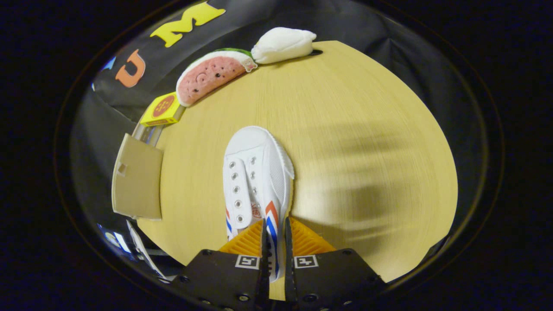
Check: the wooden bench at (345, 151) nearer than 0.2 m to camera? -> yes
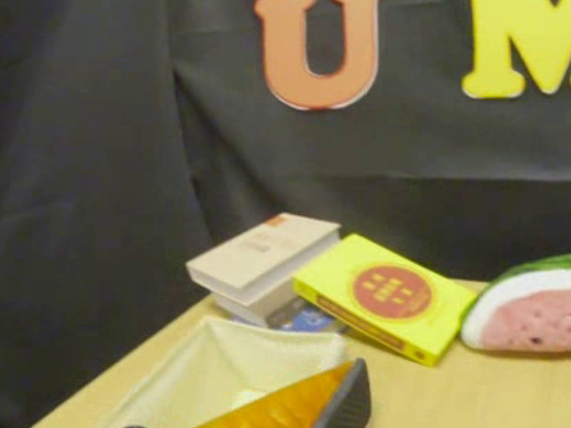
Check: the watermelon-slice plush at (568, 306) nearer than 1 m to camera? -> yes
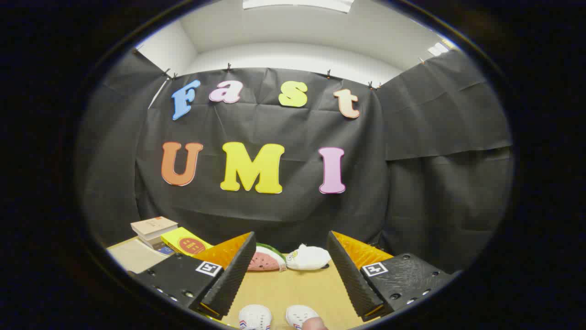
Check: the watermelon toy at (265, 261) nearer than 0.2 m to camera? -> no
